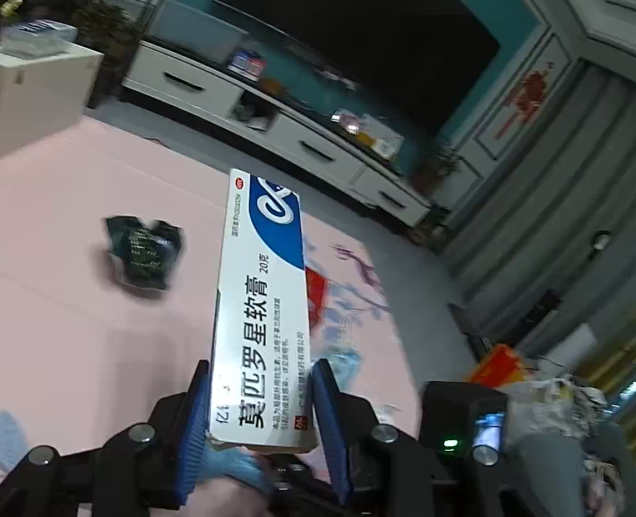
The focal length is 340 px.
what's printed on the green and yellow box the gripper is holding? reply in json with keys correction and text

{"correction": "the box is white and blue, not green and yellow", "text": "莫匹罗星软膏"}

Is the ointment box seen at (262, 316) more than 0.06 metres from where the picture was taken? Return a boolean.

true

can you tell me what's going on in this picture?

a gripper is holding a white and blue medicine box over a pink table in a living room, with a tv and a white cabinet in the background.

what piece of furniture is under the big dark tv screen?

a long white cabinet with drawers

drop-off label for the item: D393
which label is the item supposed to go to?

it should go to D393.

